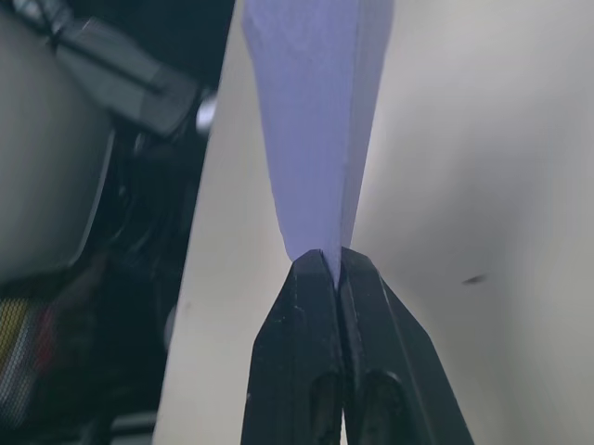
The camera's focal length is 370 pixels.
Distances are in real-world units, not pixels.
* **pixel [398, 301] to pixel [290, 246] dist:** 4.6 centimeters
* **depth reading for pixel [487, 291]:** 12.9 centimeters
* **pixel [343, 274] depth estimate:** 7.6 centimeters
